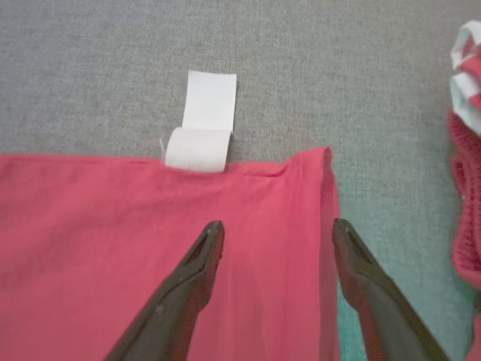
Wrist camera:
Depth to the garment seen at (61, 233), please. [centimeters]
11.7 cm.

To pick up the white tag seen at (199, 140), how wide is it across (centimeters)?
2.5 cm.

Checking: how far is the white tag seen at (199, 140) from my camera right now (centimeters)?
12.4 cm.

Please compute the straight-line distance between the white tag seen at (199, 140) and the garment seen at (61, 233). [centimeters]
7.4 cm.

